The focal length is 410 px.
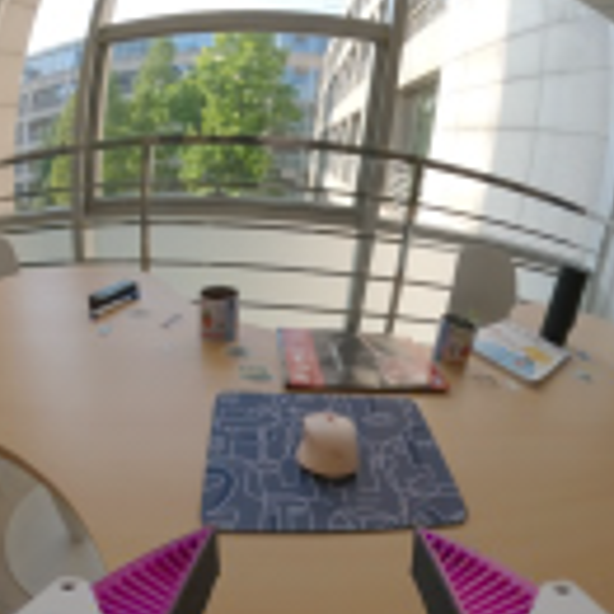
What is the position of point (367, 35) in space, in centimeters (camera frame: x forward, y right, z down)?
(167.7, 28.3, -138.1)

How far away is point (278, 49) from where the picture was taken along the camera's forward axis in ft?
5.738

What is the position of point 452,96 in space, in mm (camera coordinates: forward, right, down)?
(2088, 831, -1295)

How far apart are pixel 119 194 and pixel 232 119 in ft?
2.327

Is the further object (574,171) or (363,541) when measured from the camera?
(574,171)

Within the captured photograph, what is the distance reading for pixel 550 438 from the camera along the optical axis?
0.553 m

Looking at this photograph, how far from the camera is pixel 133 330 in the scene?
75.2 cm

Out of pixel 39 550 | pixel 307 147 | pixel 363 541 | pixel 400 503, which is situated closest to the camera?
pixel 363 541

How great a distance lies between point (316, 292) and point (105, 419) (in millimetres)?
1710

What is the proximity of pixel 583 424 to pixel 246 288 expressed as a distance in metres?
1.762

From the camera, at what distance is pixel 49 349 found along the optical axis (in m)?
0.654

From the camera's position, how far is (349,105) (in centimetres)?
187.7

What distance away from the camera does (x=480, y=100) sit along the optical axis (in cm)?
207.7

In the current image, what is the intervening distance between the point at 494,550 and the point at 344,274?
5.969 ft

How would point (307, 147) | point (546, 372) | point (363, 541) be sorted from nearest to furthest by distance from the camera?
point (363, 541), point (546, 372), point (307, 147)

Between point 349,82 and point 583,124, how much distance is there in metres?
1.657

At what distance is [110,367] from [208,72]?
1.726 metres

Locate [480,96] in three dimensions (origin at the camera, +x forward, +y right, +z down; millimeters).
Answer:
(2063, 1006, -1324)

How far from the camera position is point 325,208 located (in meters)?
2.038

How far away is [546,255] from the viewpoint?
7.034 feet

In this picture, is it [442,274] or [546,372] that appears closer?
[546,372]

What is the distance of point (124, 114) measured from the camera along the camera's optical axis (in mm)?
1810

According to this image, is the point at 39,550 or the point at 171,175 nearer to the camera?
the point at 39,550
